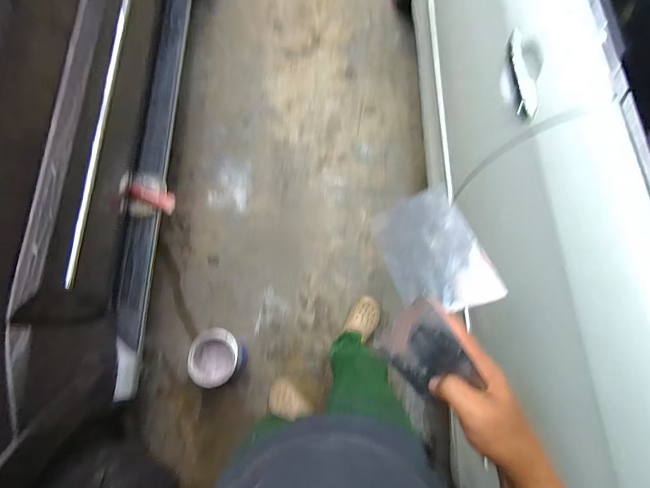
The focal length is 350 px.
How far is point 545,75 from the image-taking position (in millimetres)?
716

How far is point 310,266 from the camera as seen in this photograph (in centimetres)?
152.0

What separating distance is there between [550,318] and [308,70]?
1693 mm

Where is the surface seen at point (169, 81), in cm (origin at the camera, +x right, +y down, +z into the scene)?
(-60.2, -63.0, 136.4)

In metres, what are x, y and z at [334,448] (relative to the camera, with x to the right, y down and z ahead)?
(0.012, 0.241, 0.411)

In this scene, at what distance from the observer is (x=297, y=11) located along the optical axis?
2.017 meters

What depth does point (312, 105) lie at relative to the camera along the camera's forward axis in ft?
5.925

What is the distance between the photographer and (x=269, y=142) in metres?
1.710

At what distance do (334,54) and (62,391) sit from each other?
1879mm

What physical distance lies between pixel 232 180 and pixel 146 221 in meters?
0.546

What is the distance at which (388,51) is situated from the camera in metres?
1.951

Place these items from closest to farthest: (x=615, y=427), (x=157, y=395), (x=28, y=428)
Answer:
1. (x=615, y=427)
2. (x=28, y=428)
3. (x=157, y=395)

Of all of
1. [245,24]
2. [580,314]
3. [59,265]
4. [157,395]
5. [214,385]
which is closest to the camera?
[580,314]

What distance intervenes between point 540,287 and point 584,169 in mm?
229

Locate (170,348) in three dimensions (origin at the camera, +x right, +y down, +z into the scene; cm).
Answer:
(-61.4, 41.6, 138.9)

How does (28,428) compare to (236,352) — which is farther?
(236,352)

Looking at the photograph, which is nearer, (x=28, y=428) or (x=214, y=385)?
(x=28, y=428)

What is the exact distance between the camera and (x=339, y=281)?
1.498 meters

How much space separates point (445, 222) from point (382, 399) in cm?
47.5

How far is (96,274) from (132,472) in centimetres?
53.4

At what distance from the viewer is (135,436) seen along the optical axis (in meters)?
1.292

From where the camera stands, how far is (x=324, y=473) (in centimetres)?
36.2

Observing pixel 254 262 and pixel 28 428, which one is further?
pixel 254 262
